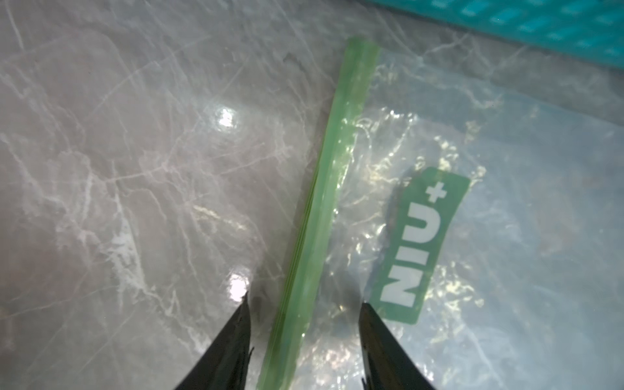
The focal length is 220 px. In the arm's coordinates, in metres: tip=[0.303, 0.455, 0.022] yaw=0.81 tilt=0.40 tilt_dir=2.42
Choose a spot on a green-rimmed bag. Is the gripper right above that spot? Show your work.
Green-rimmed bag: at (464, 225)
Where the gripper would land: (306, 309)
Gap right in the image ≈ 0.069 m
Gap up in the image ≈ 0.036 m
Image right, in the arm's axes = (cos(yaw), sin(yaw)) = (cos(0.81), sin(0.81)) = (0.689, 0.724)
Image up, in the arm's axes = (-sin(yaw), cos(yaw)) = (-0.724, 0.689)
Move = gap right * image right + gap up * image up = 0.069 * (0.689, 0.724) + 0.036 * (-0.724, 0.689) = (0.021, 0.075) m
New position = tip + move = (0.303, 0.455) + (0.021, 0.075) = (0.324, 0.530) m
Distance to move = sqrt(0.021^2 + 0.075^2) = 0.078 m
Lined up (within 0.02 m)? 0.078 >= 0.02, so no
